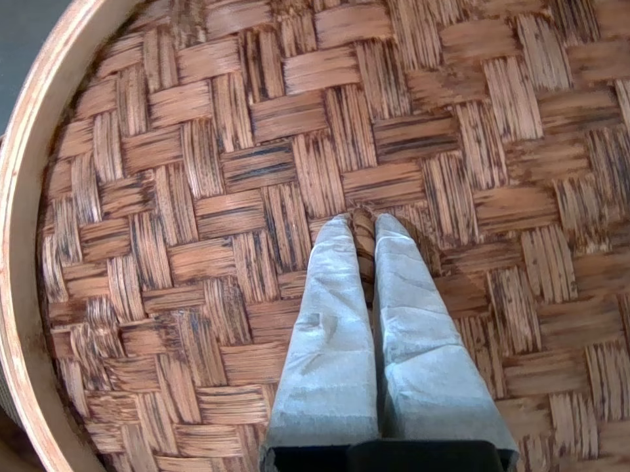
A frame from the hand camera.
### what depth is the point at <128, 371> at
19.5 centimetres

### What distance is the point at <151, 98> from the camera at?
19.8 centimetres

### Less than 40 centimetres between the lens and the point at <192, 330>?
Yes

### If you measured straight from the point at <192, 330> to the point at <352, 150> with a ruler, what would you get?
10.5 centimetres

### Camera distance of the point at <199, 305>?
18.9 centimetres

